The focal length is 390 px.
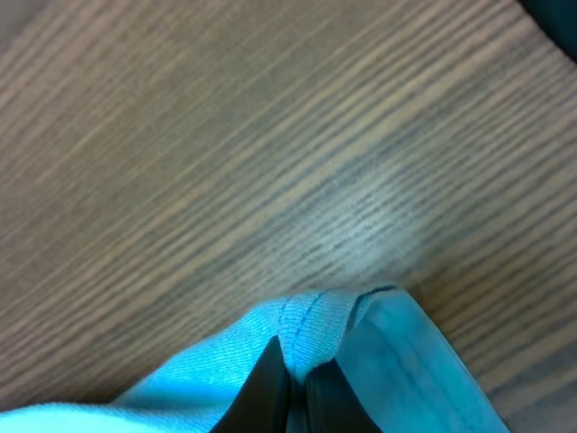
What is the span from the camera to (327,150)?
14.3cm

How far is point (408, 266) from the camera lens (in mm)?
129

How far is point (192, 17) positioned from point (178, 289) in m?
0.12

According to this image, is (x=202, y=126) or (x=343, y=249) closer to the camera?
(x=343, y=249)

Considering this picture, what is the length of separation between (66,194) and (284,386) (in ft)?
0.50

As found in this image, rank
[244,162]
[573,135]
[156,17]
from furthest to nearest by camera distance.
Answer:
[156,17] > [244,162] > [573,135]

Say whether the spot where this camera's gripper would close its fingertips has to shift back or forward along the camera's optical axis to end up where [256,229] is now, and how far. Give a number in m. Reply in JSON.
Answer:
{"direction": "forward", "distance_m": 0.052}

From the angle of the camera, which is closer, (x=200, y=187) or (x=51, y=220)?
(x=200, y=187)

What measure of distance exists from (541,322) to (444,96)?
0.08m

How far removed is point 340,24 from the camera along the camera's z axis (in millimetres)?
149

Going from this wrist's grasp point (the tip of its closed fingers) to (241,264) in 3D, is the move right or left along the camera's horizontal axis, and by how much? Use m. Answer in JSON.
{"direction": "left", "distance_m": 0.019}

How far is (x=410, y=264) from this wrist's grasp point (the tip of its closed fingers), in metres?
0.06

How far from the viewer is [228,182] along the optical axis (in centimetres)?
15.4

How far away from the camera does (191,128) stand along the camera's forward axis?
16.3 centimetres

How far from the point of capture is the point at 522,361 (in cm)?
11.5

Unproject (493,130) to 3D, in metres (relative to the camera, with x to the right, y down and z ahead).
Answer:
(0.068, -0.028, 0.127)

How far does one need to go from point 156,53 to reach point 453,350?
6.60 inches

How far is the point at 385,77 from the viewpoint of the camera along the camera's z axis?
5.53 inches

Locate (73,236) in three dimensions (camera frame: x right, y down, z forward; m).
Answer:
(-0.095, 0.009, 0.173)

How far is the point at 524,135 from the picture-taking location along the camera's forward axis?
0.405 feet

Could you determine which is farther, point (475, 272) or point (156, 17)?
point (156, 17)

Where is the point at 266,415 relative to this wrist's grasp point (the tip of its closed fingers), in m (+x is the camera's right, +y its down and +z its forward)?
(-0.005, -0.005, -0.037)

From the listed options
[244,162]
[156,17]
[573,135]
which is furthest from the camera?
[156,17]

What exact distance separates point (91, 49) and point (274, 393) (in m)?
0.19

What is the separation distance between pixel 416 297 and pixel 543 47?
93mm

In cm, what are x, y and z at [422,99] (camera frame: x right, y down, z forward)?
(4.7, -4.1, 13.5)

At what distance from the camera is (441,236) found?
0.417 ft
